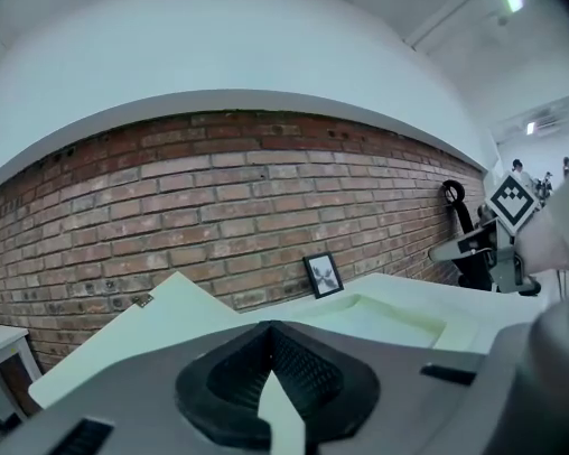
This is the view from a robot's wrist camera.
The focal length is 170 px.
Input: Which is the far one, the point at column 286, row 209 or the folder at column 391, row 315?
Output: point at column 286, row 209
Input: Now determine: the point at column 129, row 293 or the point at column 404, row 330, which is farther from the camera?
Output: point at column 129, row 293
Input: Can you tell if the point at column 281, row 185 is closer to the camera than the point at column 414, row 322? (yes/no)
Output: no
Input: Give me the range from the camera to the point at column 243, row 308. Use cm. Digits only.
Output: 50.1
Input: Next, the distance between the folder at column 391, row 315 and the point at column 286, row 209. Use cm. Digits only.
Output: 43.9
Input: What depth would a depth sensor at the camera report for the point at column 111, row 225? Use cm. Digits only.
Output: 38.0
